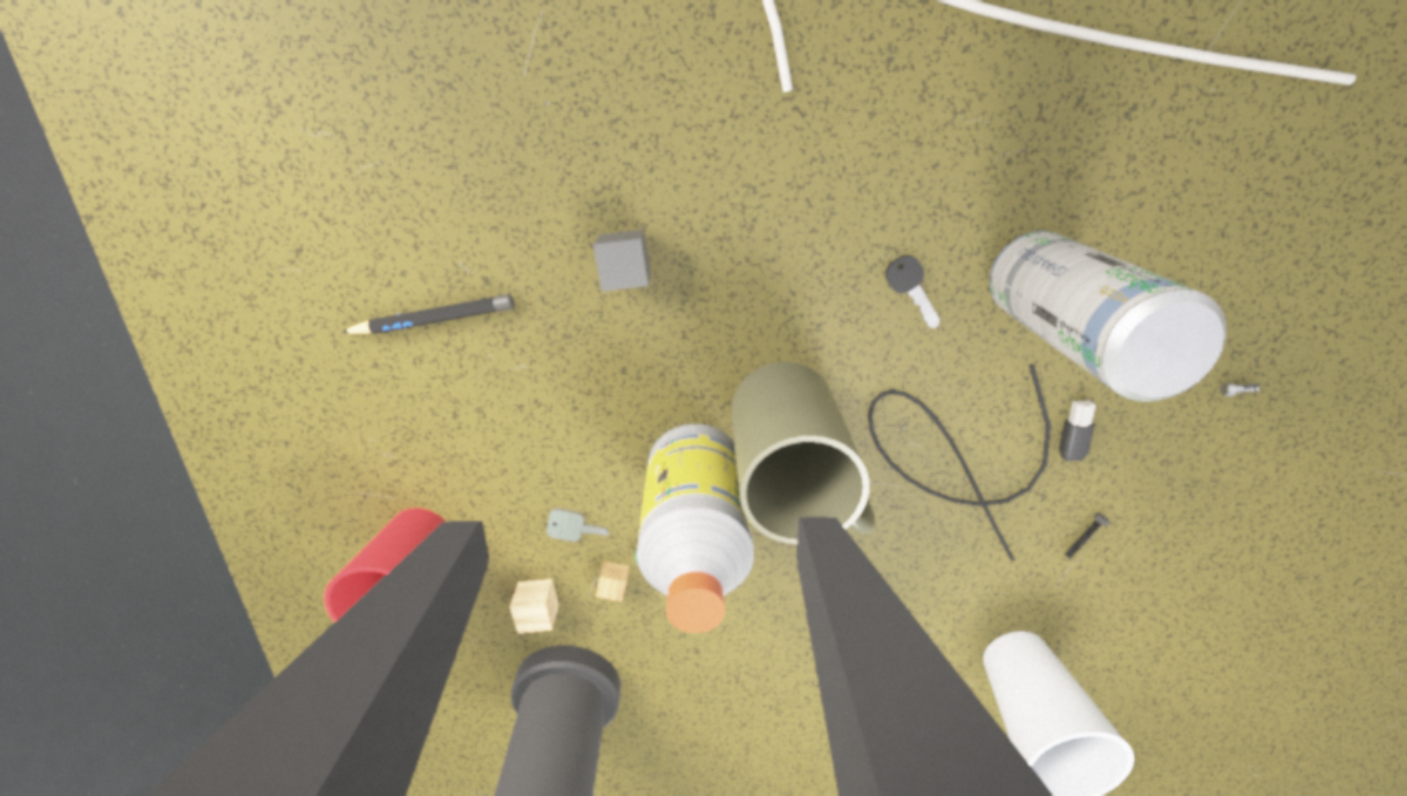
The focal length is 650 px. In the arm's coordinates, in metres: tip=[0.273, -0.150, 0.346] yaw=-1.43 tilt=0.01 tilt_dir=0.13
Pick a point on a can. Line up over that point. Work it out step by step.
Can: at (1110, 315)
Going straight down, the gripper lands at: (680, 215)
Offset right in the image ~ 0.195 m
Offset up in the image ~ -0.024 m
Image right, in the arm's axes = (cos(yaw), sin(yaw)) = (cos(-1.43), sin(-1.43)) = (0.140, -0.990)
Image up, in the arm's axes = (-sin(yaw), cos(yaw)) = (0.990, 0.140)
Move = offset right * image right + offset up * image up = 0.195 * (0.140, -0.990) + (-0.024) * (0.990, 0.140) = (0.004, -0.196) m
Goal = tip + move = (0.273, -0.150) + (0.004, -0.196) = (0.277, -0.346) m
Length of the move = sqrt(0.004**2 + (-0.196)**2) = 0.196 m
Lined up before the move (within 0.02 m)? 0.196 >= 0.02, so no
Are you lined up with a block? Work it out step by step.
Block: at (623, 259)
Going straight down, the gripper lands at: (680, 215)
Offset right in the image ~ -0.033 m
Offset up in the image ~ -0.020 m
Image right, in the arm's axes = (cos(yaw), sin(yaw)) = (cos(-1.43), sin(-1.43)) = (0.140, -0.990)
Image up, in the arm's axes = (-sin(yaw), cos(yaw)) = (0.990, 0.140)
Move = offset right * image right + offset up * image up = -0.033 * (0.140, -0.990) + (-0.020) * (0.990, 0.140) = (-0.024, 0.030) m
Goal = tip + move = (0.273, -0.150) + (-0.024, 0.030) = (0.249, -0.120) m
Length of the move = sqrt((-0.024)**2 + 0.030**2) = 0.038 m
Lined up (within 0.02 m)? 0.038 >= 0.02, so no
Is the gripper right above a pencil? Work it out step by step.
Pencil: at (435, 315)
Going straight down, the gripper lands at: (680, 215)
Offset right in the image ~ -0.154 m
Offset up in the image ~ -0.059 m
Image right, in the arm's axes = (cos(yaw), sin(yaw)) = (cos(-1.43), sin(-1.43)) = (0.140, -0.990)
Image up, in the arm's axes = (-sin(yaw), cos(yaw)) = (0.990, 0.140)
Move = offset right * image right + offset up * image up = -0.154 * (0.140, -0.990) + (-0.059) * (0.990, 0.140) = (-0.080, 0.144) m
Goal = tip + move = (0.273, -0.150) + (-0.080, 0.144) = (0.193, -0.006) m
Length of the move = sqrt((-0.080)**2 + 0.144**2) = 0.165 m
Lined up (within 0.02 m)? 0.165 >= 0.02, so no
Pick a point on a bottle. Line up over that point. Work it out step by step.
Bottle: at (694, 524)
Going straight down, the gripper lands at: (680, 215)
Offset right in the image ~ 0.007 m
Offset up in the image ~ -0.147 m
Image right, in the arm's axes = (cos(yaw), sin(yaw)) = (cos(-1.43), sin(-1.43)) = (0.140, -0.990)
Image up, in the arm's axes = (-sin(yaw), cos(yaw)) = (0.990, 0.140)
Move = offset right * image right + offset up * image up = 0.007 * (0.140, -0.990) + (-0.147) * (0.990, 0.140) = (-0.145, -0.028) m
Goal = tip + move = (0.273, -0.150) + (-0.145, -0.028) = (0.128, -0.178) m
Length of the move = sqrt((-0.145)**2 + (-0.028)**2) = 0.148 m
Lined up before the move (within 0.02 m)? 0.148 >= 0.02, so no
